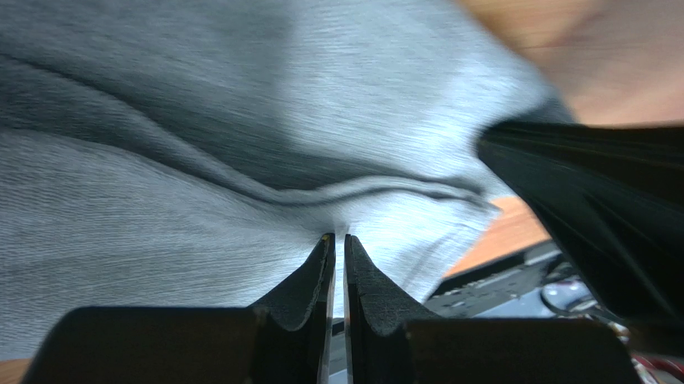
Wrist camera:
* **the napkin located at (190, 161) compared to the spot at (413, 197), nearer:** The napkin located at (190, 161).
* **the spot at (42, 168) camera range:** 3.5 inches.
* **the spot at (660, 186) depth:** 3.8 inches.
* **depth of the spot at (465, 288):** 13.1 inches.
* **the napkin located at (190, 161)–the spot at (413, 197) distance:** 3.5 inches.
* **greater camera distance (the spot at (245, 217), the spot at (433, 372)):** The spot at (245, 217).
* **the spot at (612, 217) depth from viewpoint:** 4.5 inches.
